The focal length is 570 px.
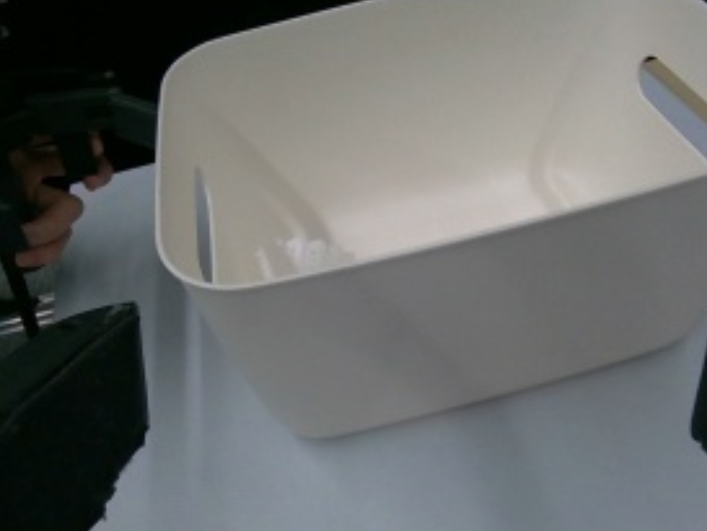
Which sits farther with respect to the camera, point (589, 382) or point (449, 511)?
point (589, 382)

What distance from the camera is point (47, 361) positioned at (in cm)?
7.0

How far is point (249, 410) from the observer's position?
324mm

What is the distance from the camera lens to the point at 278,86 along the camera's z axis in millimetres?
327

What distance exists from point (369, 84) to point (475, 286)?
179 mm

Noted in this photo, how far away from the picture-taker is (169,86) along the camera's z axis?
28.8 cm

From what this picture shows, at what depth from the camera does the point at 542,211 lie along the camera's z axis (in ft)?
1.276

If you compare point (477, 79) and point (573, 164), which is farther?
point (573, 164)

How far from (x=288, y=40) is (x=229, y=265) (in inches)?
5.04

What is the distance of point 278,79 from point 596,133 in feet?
0.673

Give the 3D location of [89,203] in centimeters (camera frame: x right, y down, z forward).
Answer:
(-21.6, -5.1, 46.4)

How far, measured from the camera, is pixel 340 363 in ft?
0.780

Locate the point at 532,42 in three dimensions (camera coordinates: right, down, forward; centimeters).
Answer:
(11.1, -13.8, 34.9)

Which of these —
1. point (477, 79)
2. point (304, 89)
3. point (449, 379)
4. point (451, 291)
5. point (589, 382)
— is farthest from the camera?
point (477, 79)

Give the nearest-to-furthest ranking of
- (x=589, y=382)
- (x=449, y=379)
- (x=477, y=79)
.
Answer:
(x=449, y=379) < (x=589, y=382) < (x=477, y=79)

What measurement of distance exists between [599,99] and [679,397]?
0.186 metres

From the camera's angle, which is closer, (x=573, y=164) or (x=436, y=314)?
(x=436, y=314)

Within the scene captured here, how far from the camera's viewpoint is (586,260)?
0.716ft

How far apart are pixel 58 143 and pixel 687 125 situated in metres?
0.433

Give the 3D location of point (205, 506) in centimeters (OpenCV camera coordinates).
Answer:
(-7.7, 12.6, 29.1)

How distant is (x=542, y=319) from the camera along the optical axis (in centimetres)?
24.6

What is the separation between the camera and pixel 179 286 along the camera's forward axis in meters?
0.393

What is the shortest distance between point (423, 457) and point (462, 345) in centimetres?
8.0
